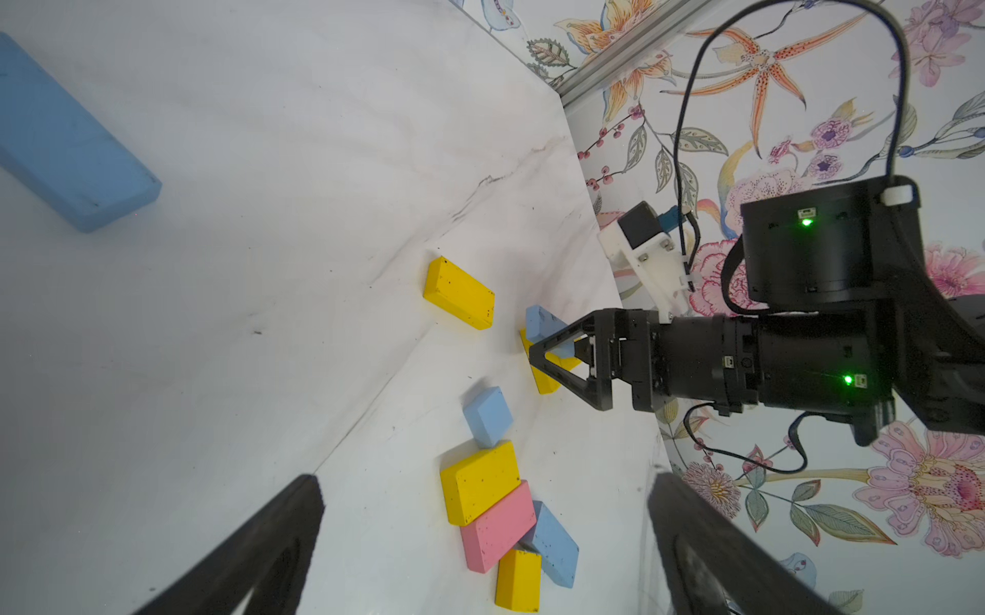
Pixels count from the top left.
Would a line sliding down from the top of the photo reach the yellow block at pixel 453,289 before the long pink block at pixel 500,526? yes
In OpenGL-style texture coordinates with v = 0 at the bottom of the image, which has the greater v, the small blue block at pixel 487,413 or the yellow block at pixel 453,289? the yellow block
